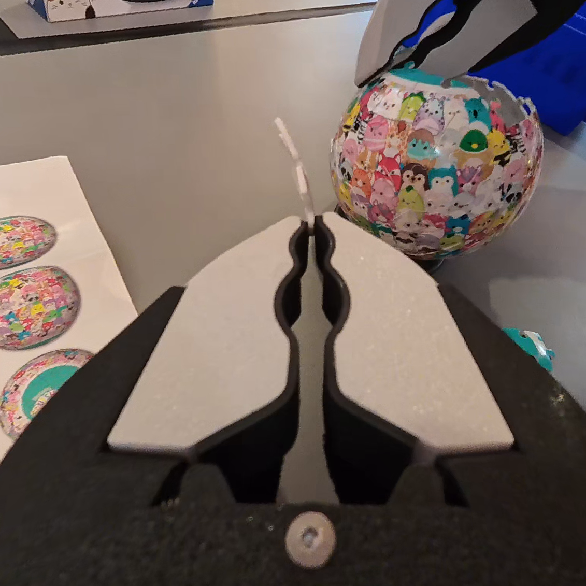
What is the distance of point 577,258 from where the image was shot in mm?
338

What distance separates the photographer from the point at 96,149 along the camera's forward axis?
30.1 centimetres

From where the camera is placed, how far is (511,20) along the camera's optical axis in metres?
0.19

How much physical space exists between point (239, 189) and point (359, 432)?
0.858ft

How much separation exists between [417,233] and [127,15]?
15.97 inches

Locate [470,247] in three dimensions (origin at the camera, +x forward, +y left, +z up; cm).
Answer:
(23.4, -10.4, 2.8)

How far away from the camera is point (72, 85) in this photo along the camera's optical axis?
13.27 inches

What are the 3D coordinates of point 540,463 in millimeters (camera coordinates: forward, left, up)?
(61, -36, -24)

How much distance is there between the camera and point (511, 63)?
0.45 m

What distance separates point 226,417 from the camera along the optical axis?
0.07 m

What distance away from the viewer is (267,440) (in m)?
0.07

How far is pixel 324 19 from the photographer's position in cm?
52.2

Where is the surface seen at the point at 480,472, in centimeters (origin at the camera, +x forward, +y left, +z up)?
(6.1, -2.7, -2.5)

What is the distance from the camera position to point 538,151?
0.698ft
